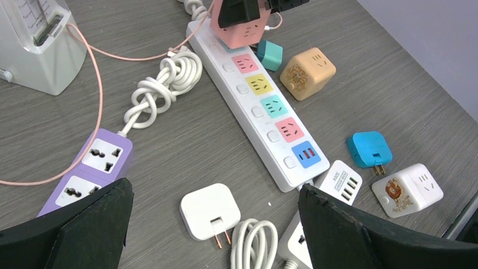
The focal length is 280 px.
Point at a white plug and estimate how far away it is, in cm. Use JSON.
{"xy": [208, 208], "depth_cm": 32.9}
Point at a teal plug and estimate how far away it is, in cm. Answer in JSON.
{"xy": [269, 51], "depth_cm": 45.8}
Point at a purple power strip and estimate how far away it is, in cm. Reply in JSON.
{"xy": [93, 174], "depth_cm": 29.7}
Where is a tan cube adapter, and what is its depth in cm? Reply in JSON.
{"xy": [309, 71], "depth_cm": 41.8}
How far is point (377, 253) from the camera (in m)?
0.075
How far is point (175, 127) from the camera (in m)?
0.383
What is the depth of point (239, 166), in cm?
38.2
